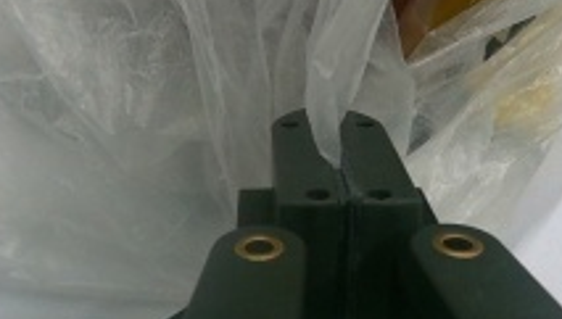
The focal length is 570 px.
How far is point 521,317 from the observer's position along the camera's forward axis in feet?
0.195

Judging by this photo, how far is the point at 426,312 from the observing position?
67mm

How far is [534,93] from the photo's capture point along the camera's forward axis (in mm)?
160

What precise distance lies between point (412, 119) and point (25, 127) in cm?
8.8

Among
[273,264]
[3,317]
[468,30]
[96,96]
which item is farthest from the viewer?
[468,30]

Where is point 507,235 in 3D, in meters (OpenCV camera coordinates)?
(0.051, 0.017, 0.129)

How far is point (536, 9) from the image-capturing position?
171 mm

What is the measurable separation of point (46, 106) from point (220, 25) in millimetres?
45

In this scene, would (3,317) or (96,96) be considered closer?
(3,317)

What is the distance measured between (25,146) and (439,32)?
10.6 cm

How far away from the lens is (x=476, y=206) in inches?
5.18

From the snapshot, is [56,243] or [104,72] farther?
[104,72]

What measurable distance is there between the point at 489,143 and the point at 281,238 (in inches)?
3.46

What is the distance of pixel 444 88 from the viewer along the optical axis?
150 millimetres

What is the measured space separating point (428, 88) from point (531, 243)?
46 mm

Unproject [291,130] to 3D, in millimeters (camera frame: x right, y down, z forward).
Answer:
(2, -5, 105)

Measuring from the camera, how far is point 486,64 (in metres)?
0.159

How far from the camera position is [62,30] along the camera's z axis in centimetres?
13.6

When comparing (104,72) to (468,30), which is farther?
(468,30)

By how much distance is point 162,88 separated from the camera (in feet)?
0.437

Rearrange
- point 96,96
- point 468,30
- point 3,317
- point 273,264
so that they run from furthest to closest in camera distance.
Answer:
1. point 468,30
2. point 96,96
3. point 3,317
4. point 273,264

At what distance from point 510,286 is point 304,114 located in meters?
0.058

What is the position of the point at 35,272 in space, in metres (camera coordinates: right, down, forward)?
(-0.044, 0.020, 0.102)
